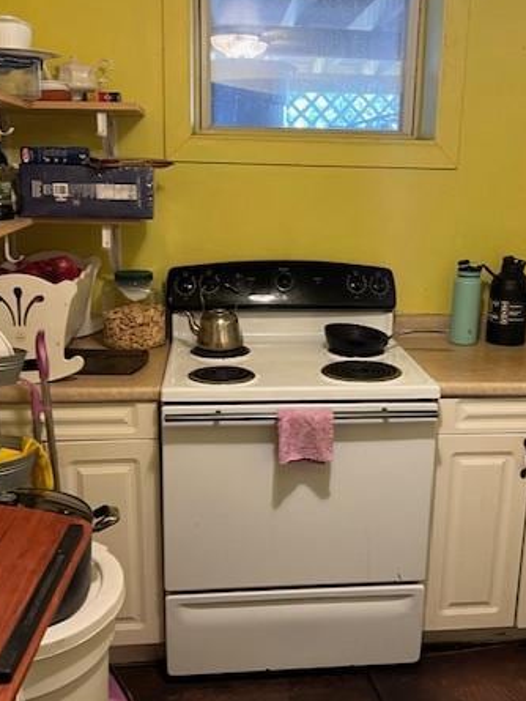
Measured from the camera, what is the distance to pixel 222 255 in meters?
2.61

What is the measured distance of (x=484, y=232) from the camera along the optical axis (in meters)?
2.65

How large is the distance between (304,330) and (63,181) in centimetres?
86

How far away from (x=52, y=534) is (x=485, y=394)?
4.18ft

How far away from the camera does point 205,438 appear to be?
205cm

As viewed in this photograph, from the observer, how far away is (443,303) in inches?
106

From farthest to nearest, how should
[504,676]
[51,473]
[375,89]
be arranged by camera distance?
1. [375,89]
2. [504,676]
3. [51,473]

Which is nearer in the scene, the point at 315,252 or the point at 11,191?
the point at 11,191

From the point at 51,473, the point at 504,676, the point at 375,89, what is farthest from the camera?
the point at 375,89

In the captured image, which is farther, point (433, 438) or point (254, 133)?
point (254, 133)

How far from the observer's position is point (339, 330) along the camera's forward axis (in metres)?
2.46

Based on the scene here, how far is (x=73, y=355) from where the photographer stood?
7.40 feet

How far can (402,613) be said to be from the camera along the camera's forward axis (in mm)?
2223

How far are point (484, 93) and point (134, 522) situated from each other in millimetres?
1728

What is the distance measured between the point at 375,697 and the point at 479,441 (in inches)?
30.4

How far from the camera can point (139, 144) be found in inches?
99.1

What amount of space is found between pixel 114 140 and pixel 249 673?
1.66 meters

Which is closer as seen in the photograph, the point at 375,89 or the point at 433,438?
the point at 433,438

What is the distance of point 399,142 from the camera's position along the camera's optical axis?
8.42ft

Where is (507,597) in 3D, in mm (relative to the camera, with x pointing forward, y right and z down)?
(2296, 724, 732)

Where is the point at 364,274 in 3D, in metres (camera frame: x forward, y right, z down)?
(2.56, 0.33, -0.25)

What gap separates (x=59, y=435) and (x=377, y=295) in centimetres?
109

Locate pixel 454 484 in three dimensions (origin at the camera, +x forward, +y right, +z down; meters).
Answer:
(2.19, 0.54, 0.38)
